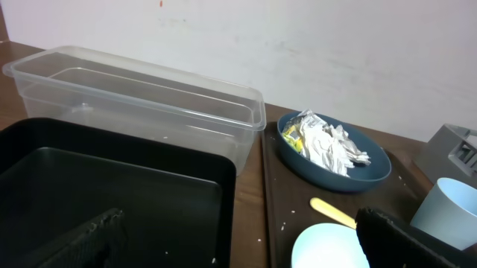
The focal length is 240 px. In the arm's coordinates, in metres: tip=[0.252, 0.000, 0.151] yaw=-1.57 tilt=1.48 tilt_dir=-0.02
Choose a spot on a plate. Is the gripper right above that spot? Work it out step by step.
Plate: at (326, 246)
Spot straight below the gripper: below the picture
Offset right in the picture ≈ 0.133 m
Offset up in the picture ≈ 0.094 m
Picture right, in the arm's axes = (cos(yaw), sin(yaw)) = (cos(-1.57), sin(-1.57)) = (0.001, -1.000)
Picture up, in the arm's axes = (-sin(yaw), cos(yaw)) = (1.000, 0.001)
Move = offset right * picture right + offset up * picture up = 0.133 * (0.001, -1.000) + 0.094 * (1.000, 0.001) = (0.094, -0.133) m
New position = tip + move = (0.252, 0.000) + (0.094, -0.133) = (0.346, -0.133) m
Distance to move = sqrt(0.094^2 + (-0.133)^2) = 0.163 m
Lined up (within 0.02 m)? 0.163 >= 0.02, so no
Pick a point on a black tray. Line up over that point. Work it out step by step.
Black tray: at (80, 170)
Spot straight below the gripper: below the picture
Offset right in the picture ≈ -0.161 m
Offset up in the picture ≈ 0.166 m
Picture right, in the arm's axes = (cos(yaw), sin(yaw)) = (cos(-1.57), sin(-1.57)) = (0.001, -1.000)
Picture up, in the arm's axes = (-sin(yaw), cos(yaw)) = (1.000, 0.001)
Move = offset right * picture right + offset up * picture up = -0.161 * (0.001, -1.000) + 0.166 * (1.000, 0.001) = (0.166, 0.161) m
New position = tip + move = (0.252, 0.000) + (0.166, 0.161) = (0.418, 0.161) m
Distance to move = sqrt(0.166^2 + 0.161^2) = 0.231 m
Lined up before moving (within 0.02 m)? 0.231 >= 0.02, so no
